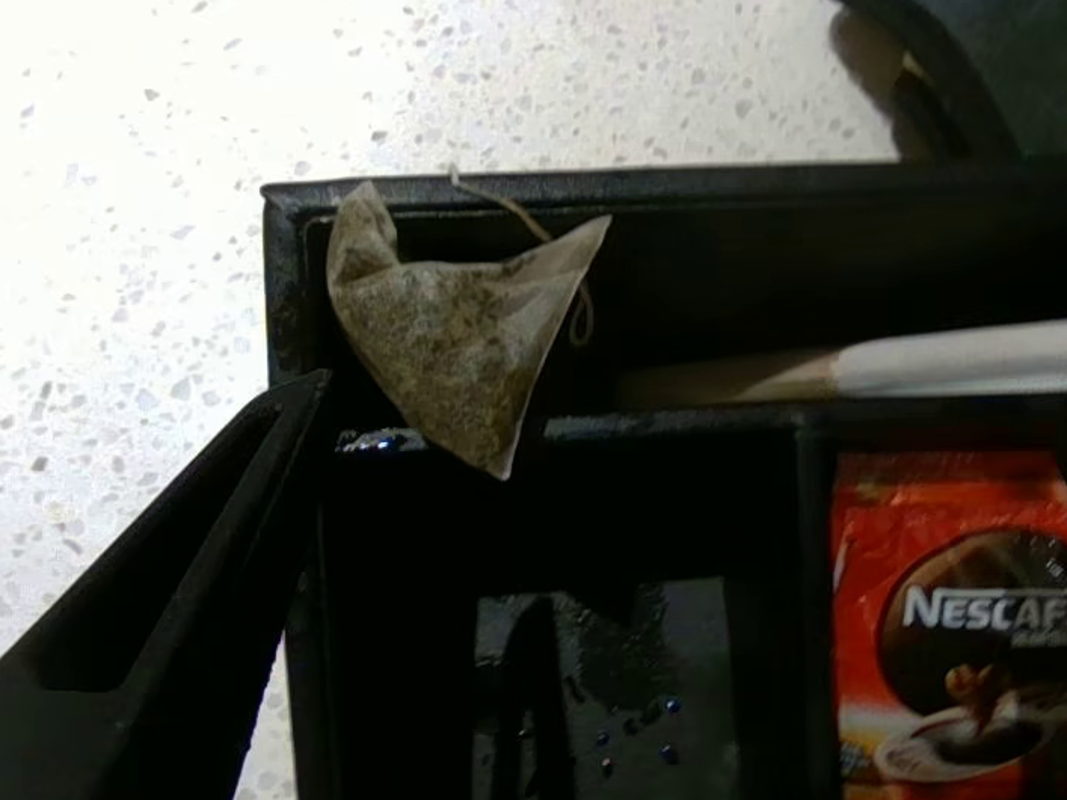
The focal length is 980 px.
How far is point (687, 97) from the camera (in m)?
0.252
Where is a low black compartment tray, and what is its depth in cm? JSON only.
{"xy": [773, 219], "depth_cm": 15.2}
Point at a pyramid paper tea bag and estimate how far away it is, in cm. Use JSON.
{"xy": [447, 325], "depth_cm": 13.4}
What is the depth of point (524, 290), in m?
0.138
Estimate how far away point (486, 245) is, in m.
0.147
